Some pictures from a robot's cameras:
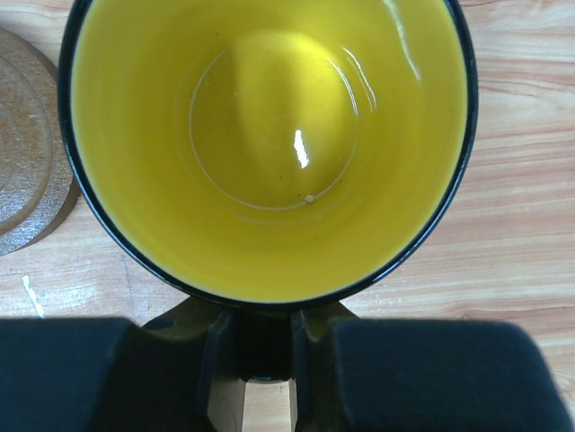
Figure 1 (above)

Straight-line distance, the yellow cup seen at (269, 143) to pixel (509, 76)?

130 mm.

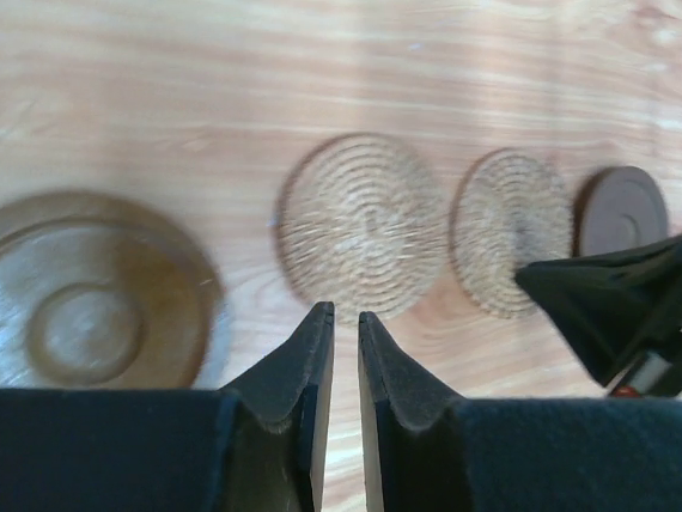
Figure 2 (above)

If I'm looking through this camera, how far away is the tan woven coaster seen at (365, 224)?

244 mm.

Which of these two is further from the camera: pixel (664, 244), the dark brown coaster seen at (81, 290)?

Pixel (664, 244).

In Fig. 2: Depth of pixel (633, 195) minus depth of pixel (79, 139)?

163 mm.

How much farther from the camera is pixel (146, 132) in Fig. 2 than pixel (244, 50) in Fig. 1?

61 mm.

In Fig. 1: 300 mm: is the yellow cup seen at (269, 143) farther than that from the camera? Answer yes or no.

No.

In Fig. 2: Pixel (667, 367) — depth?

197 mm.

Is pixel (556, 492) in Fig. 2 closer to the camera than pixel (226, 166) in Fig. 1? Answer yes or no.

Yes.

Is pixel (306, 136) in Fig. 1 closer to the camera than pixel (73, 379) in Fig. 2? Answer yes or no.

Yes.

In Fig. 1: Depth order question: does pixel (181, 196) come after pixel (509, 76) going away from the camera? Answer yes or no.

No.

